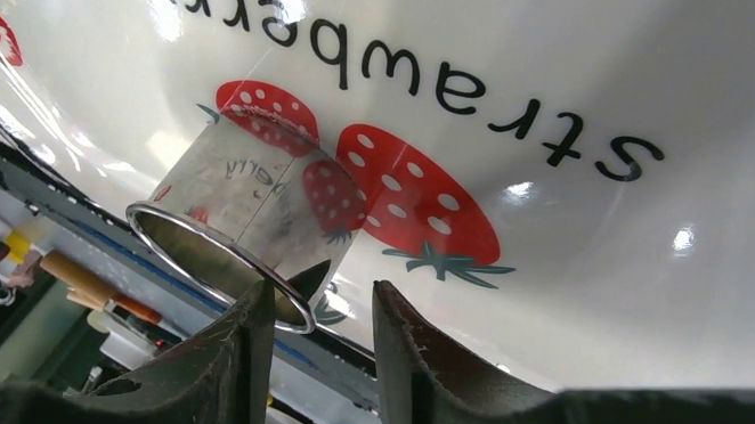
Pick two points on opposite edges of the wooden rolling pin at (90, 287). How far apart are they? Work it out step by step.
Actual size ≈ 16.3 cm
Endpoints: (43, 258), (146, 321)
Apparent size = √((146 − 43)² + (321 − 258)²) = 121 px
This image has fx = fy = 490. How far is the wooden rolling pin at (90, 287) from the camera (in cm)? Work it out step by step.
Depth = focal length × actual size ÷ apparent size = 490 × 16.3 ÷ 121 = 66.0 cm
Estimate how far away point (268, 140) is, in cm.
12.6
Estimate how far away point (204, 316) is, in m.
0.48
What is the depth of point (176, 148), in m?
0.18
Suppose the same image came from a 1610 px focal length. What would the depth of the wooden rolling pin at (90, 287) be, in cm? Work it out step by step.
Depth = focal length × actual size ÷ apparent size = 1610 × 16.3 ÷ 121 = 216.9 cm
